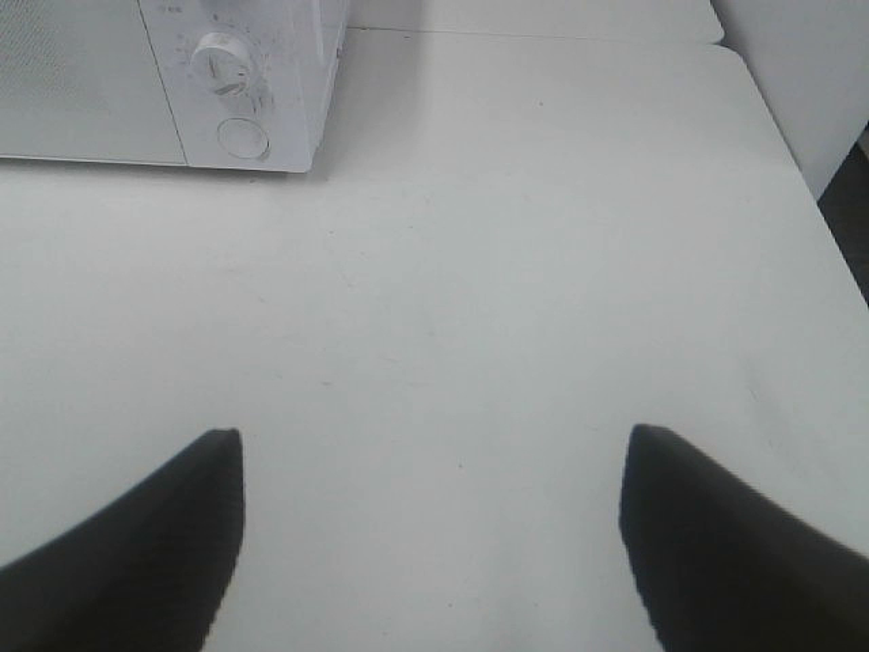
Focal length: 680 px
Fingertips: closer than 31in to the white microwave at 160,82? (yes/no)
Yes
